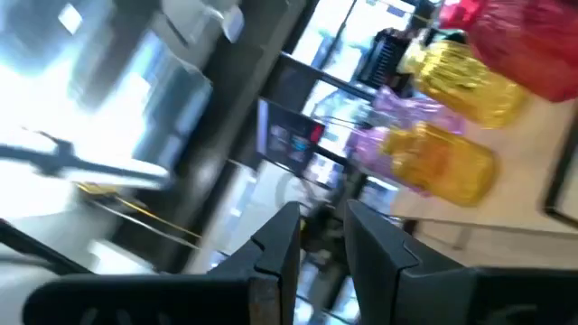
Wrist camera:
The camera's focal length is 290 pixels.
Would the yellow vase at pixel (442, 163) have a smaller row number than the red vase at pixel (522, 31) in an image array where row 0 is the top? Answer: No.
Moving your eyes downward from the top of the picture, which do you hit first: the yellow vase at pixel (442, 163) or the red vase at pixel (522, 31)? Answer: The red vase.
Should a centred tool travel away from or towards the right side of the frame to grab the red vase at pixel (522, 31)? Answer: Towards.
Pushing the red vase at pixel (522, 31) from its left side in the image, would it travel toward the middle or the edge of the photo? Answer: The edge.
